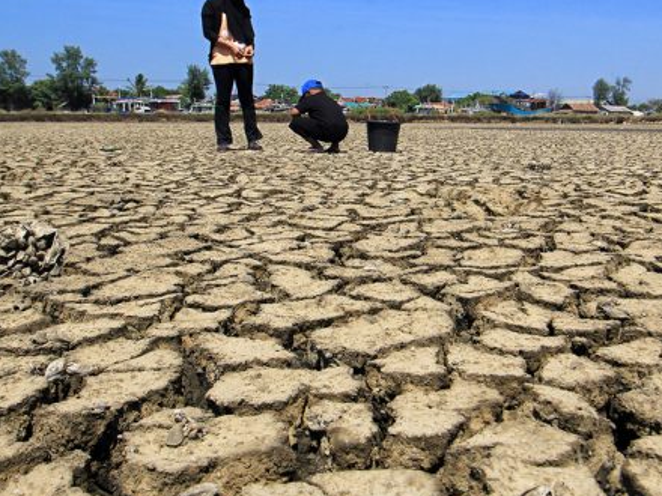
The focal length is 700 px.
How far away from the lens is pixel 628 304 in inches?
73.2

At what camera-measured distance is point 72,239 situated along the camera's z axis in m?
2.75

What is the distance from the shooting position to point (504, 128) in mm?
15650

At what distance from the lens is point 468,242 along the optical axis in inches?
105

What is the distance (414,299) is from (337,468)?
846mm

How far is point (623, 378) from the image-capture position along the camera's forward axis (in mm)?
1420

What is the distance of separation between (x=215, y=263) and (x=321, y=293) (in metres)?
0.50

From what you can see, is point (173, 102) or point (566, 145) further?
point (173, 102)

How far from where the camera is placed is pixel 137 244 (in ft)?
8.87

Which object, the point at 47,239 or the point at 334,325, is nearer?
the point at 334,325

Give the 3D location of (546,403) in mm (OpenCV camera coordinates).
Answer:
(413, 298, 1317)

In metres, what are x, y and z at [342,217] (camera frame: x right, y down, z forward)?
(0.05, -0.14, 3.21)

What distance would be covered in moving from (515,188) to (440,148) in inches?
157

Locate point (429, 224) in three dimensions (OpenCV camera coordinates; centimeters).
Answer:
(43, -10, 302)

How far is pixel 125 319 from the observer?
1.85m

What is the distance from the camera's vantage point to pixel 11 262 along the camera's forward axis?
2329 mm

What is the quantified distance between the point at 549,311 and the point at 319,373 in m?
0.69

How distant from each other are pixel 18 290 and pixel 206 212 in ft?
4.26

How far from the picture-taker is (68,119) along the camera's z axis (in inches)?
777

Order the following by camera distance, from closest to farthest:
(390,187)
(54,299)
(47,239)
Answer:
(54,299) < (47,239) < (390,187)

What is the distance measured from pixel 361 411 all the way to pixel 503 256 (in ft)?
4.12

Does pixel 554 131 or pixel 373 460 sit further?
pixel 554 131

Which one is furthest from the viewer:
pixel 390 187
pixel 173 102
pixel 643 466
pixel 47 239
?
pixel 173 102
